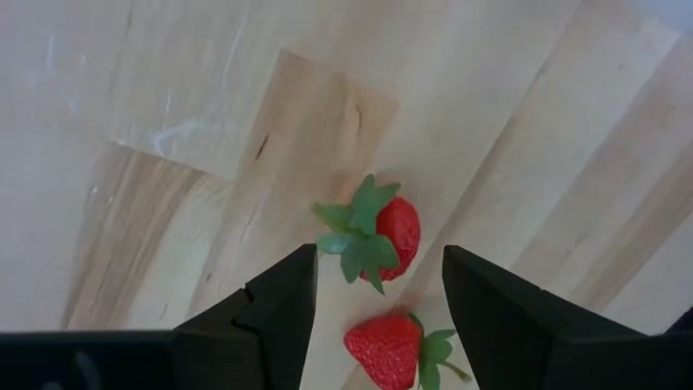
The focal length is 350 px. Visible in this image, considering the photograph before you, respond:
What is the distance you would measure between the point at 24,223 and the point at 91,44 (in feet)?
0.215

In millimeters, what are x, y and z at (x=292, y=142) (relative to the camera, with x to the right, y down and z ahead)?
(-20, -19, 122)

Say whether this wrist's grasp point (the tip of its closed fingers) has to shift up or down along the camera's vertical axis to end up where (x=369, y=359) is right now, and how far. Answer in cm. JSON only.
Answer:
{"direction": "down", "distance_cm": 5.0}

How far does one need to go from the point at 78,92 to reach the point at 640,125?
20.9 centimetres

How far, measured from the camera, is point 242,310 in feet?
0.213

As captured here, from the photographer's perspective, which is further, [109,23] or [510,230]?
[510,230]

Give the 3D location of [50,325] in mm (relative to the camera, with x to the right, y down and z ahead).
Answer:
(-117, 50, 136)

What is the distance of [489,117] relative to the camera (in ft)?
0.433

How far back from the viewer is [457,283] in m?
0.094

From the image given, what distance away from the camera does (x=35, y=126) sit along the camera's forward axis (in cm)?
10.5

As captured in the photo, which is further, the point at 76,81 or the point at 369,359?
the point at 369,359

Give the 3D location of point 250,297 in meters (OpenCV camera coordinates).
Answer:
(-0.020, 0.020, 0.071)

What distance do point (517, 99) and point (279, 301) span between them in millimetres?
114

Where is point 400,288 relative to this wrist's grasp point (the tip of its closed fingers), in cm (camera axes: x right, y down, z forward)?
(1.3, 2.2, 5.1)

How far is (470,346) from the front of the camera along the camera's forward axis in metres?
0.087

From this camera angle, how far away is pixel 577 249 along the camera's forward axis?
170 millimetres

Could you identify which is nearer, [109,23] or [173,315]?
[109,23]

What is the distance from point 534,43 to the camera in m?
0.123

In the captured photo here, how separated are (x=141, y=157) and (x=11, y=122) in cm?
3.5

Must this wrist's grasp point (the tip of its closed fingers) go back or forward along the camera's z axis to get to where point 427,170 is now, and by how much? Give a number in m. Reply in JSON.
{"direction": "forward", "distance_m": 0.027}

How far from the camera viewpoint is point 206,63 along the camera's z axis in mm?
106

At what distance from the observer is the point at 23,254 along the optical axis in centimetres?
12.1

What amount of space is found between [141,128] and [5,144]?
0.128 ft

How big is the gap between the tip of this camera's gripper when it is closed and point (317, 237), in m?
0.037

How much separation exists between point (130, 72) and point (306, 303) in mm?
86
